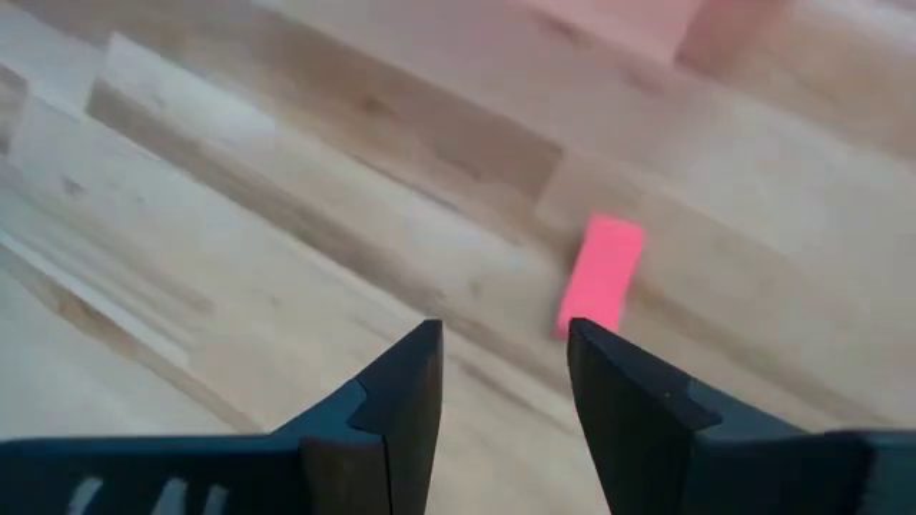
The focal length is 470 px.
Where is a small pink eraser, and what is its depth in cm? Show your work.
Pixel: (611, 245)
Edges: (573, 273), (625, 289)
Span in the image = √((625 − 573)² + (289 − 273)²) = 54 px
Physical span ≈ 2.0 cm
Depth = focal length × physical span ÷ span in the image = 470 × 2.0 ÷ 54 = 17.4 cm
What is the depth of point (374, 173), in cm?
19.9
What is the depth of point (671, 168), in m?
0.172
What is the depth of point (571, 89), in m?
0.179
